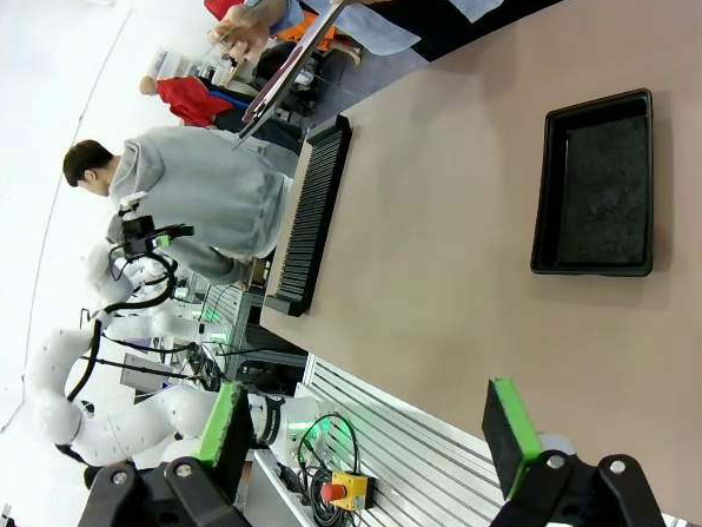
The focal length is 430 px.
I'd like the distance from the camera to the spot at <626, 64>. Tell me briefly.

Roughly 371 mm.

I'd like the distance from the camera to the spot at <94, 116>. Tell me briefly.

Roughly 4393 mm.

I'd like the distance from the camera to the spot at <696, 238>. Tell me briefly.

Roughly 285 mm.

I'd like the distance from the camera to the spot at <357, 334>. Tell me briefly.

Roughly 747 mm.

